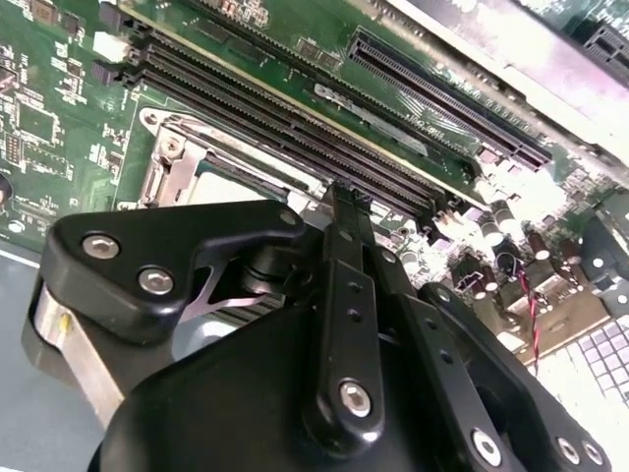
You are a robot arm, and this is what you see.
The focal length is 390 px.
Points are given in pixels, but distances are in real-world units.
Going straight from point 291,89 to point 262,96 covers 3.4 centimeters.
The image puts point 223,37 at a depth of 12.4 centimeters.
Comparing how far point 262,96 and point 439,436 are from the camera, the farther is point 262,96.
Point 291,89 is farther from the camera than point 528,377 by 3.0 centimeters.
Point 315,24 is at a depth of 13.5 centimeters.
The vector from point 528,377 to point 223,37 has a length of 13.0 centimeters.
